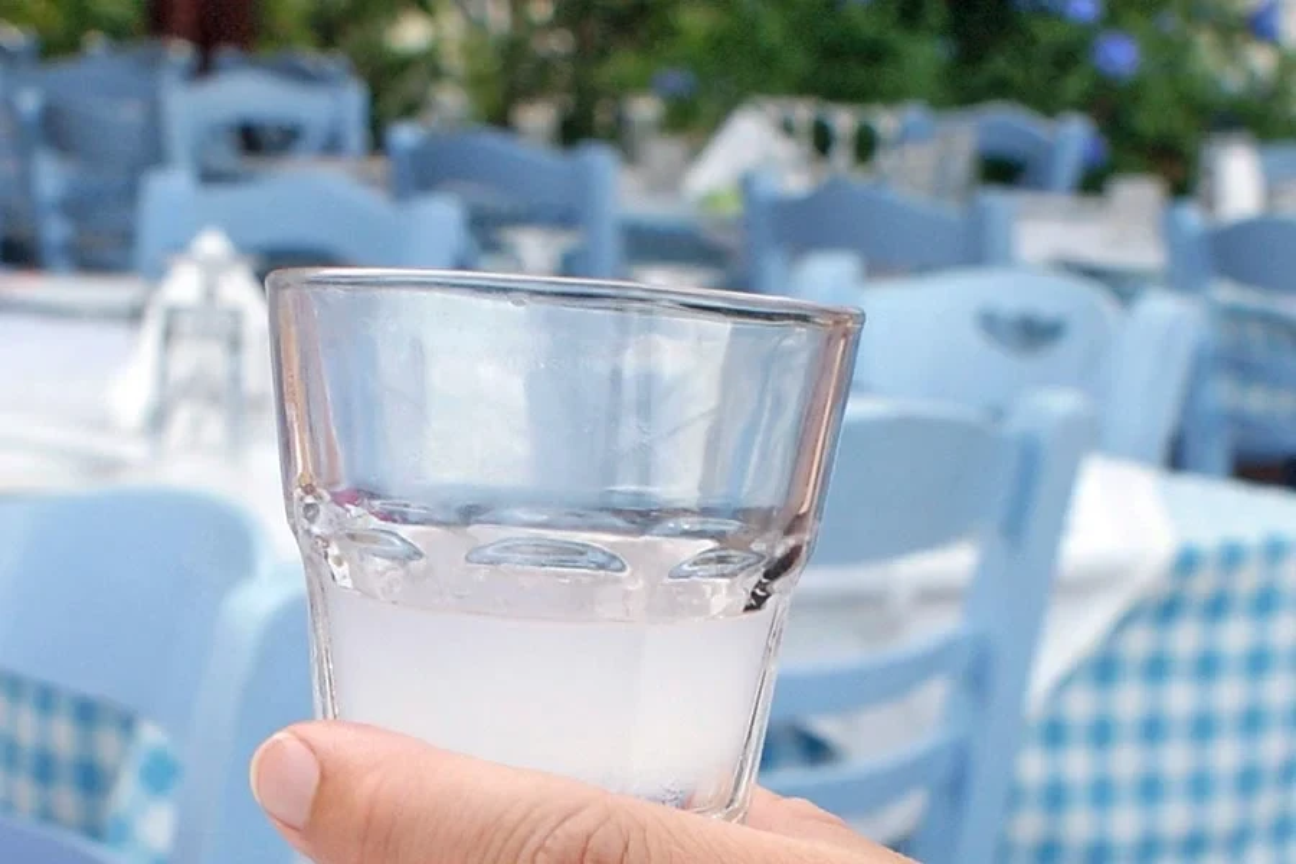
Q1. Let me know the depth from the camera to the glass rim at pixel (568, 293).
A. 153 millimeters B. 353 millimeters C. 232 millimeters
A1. B.

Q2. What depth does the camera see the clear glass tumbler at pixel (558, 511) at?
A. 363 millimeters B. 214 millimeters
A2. A.

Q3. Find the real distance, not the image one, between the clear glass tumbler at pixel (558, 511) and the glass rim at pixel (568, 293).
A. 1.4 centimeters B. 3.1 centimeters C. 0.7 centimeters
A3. B.

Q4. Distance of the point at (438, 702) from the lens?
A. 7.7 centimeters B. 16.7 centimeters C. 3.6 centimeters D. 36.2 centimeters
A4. D.

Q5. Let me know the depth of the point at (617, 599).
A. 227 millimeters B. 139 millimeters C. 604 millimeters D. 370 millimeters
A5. D.

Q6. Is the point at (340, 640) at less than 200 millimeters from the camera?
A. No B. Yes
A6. A.

